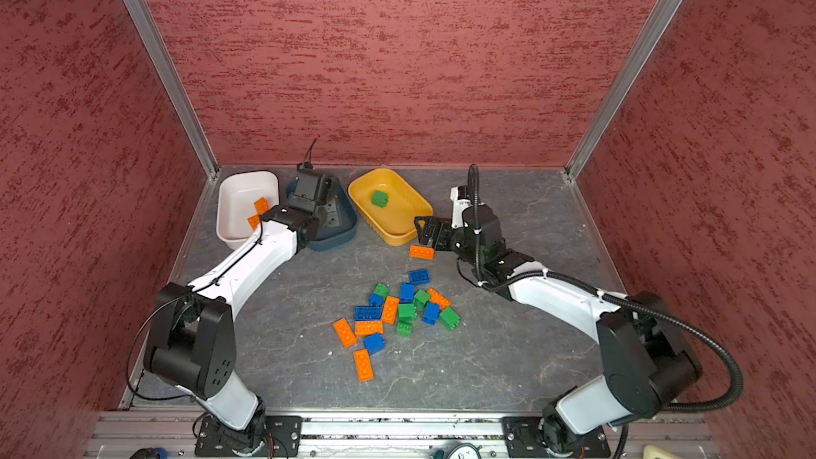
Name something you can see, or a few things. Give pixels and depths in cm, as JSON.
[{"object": "blue lego", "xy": [417, 277], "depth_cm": 97.5}, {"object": "green lego", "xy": [449, 316], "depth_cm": 89.9}, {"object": "orange lego upright", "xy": [391, 302], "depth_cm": 94.2}, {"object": "blue lego", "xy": [406, 292], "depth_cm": 94.8}, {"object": "orange lego long front", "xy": [362, 363], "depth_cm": 84.5}, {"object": "blue lego", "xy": [430, 317], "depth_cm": 89.6}]
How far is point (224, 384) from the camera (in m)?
0.495
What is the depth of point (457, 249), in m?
0.773
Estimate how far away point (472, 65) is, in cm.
97.8
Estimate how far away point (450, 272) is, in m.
1.005
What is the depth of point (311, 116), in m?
1.117
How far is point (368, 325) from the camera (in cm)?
89.4
